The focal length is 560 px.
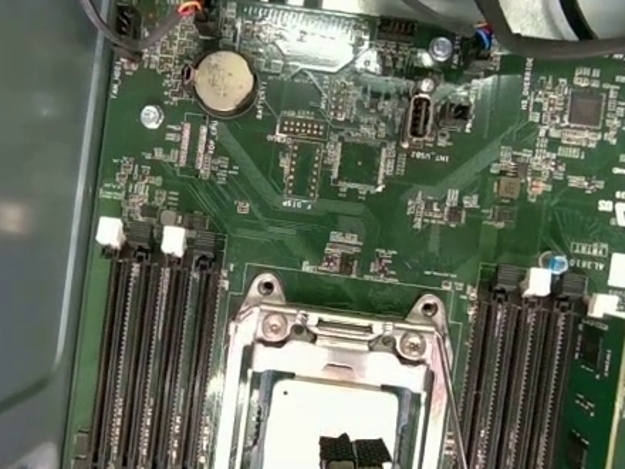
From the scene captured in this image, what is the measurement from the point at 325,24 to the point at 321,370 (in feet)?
0.38

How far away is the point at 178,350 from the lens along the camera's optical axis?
7.50 inches

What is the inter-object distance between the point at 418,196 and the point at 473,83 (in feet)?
0.14

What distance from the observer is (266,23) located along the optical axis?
0.19 metres

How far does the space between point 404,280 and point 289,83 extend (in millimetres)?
78

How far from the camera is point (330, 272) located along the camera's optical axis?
0.630 feet

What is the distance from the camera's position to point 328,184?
192 mm

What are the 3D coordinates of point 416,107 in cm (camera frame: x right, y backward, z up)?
(3.4, -18.0, 4.1)

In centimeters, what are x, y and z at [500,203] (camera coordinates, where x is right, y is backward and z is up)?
(6.4, -19.1, 1.0)

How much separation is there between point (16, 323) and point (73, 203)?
0.147 ft

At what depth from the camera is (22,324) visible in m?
0.16

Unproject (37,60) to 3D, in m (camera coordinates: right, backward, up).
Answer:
(-0.075, -0.153, 0.047)

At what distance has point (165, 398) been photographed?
19.1 cm

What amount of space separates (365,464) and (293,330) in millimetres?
62

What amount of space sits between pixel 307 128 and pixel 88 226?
0.269 ft

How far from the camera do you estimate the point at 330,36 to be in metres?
0.19

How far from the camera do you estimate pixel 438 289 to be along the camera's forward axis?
0.627ft

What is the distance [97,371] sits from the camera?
7.53 inches
